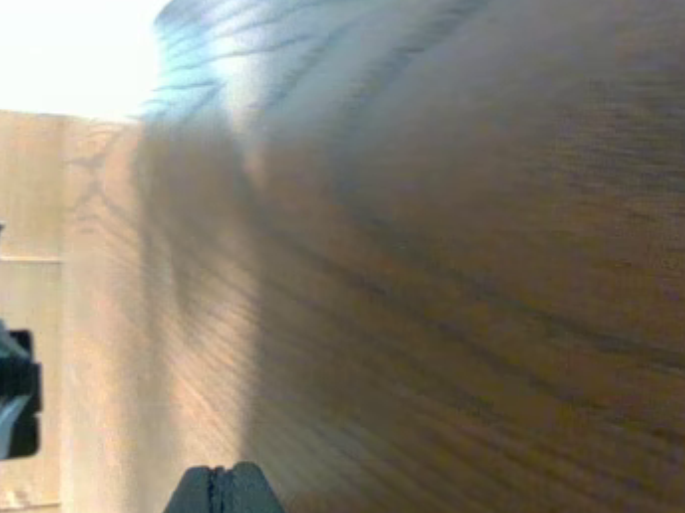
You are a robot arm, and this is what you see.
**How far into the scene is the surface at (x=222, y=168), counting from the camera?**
27.8 cm

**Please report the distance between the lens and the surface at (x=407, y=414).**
16.1 cm

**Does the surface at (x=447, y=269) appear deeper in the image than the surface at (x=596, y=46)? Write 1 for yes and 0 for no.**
1

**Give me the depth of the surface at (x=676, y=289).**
10.4 cm

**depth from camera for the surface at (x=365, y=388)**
17.7 cm

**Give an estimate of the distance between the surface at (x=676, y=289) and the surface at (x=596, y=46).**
4.2 cm

